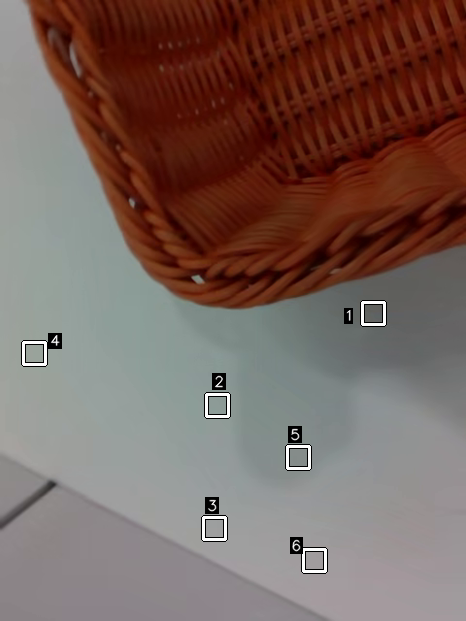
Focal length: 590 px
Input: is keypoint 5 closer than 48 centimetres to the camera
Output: Yes.
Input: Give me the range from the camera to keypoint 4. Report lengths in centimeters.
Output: It's 28.6 centimetres away.
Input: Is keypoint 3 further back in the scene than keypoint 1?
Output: Yes.
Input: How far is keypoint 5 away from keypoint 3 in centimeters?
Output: Close to 5.6 centimetres.
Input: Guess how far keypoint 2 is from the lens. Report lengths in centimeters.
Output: The depth is 26.7 centimetres.
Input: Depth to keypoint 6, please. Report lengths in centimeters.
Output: It's roughly 27.1 centimetres from the lens.
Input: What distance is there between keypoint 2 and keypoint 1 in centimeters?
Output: I'd say 8.0 centimetres.
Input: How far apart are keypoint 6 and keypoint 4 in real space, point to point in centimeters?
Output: Estimated: 16.3 centimetres.
